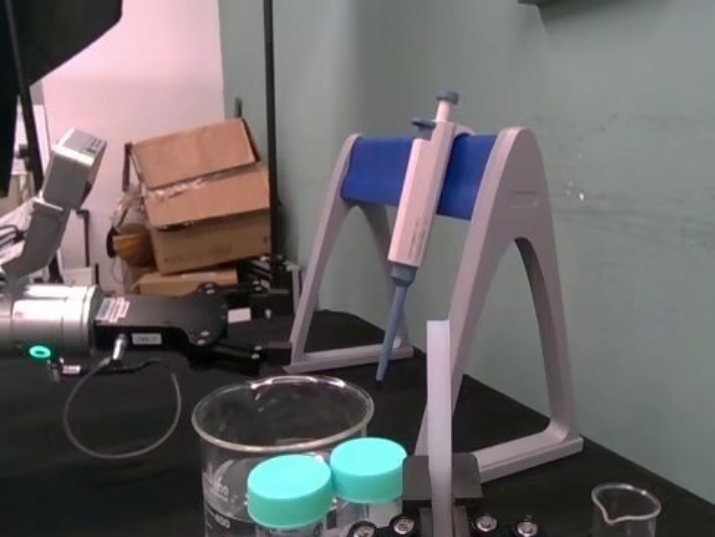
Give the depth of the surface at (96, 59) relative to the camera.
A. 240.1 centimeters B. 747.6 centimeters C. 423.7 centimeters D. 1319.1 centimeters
A
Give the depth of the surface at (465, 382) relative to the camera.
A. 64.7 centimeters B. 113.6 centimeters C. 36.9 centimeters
A
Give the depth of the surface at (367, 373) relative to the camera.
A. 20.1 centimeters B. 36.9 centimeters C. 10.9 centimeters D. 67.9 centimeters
D
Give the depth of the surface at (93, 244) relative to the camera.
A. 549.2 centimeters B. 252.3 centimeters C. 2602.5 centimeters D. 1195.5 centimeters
B
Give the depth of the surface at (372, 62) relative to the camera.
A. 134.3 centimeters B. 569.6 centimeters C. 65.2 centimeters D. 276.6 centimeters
A
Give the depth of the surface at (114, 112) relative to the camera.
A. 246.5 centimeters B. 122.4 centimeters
A
